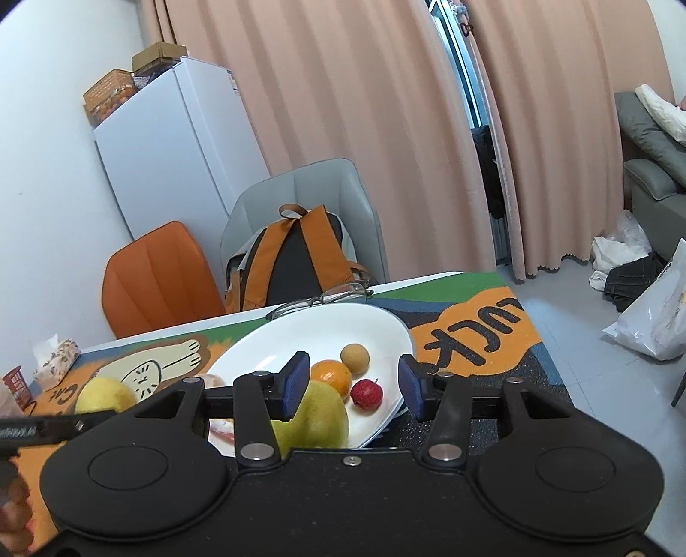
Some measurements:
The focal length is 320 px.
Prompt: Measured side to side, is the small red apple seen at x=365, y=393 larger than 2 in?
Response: no

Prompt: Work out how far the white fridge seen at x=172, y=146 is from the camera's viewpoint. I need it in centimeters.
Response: 93.5 cm, roughly.

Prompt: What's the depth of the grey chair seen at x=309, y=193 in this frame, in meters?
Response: It's roughly 0.802 m from the lens.

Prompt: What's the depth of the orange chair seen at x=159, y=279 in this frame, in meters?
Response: 1.031 m or so.

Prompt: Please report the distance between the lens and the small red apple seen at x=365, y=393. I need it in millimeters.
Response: I'd estimate 226 mm.

